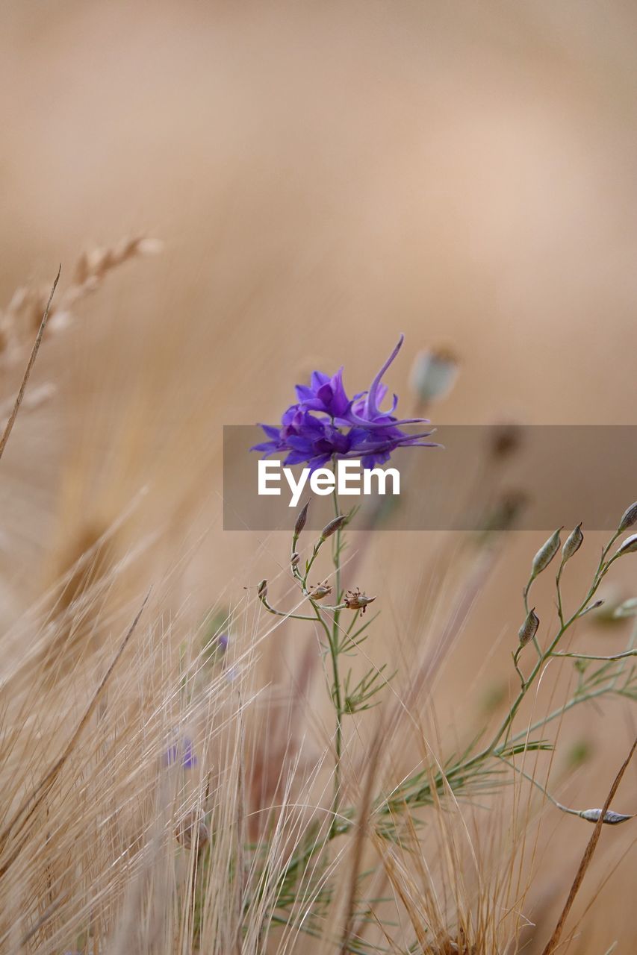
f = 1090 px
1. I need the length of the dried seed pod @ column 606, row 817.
about 1.1 cm
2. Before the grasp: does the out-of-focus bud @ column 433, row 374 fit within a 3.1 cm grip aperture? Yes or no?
yes
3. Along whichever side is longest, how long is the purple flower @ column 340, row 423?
about 4.0 cm
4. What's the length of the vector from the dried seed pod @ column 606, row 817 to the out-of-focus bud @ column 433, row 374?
about 14.9 cm
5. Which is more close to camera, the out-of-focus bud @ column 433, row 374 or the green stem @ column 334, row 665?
the green stem
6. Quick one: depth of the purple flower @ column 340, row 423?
about 24.7 cm
